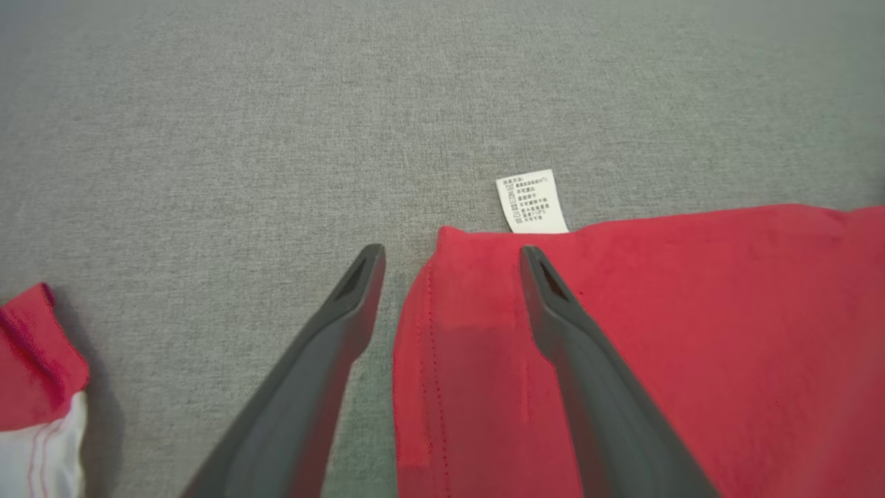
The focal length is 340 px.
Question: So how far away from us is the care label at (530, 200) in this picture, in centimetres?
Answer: around 14.8 cm

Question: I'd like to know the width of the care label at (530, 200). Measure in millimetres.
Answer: around 26 mm

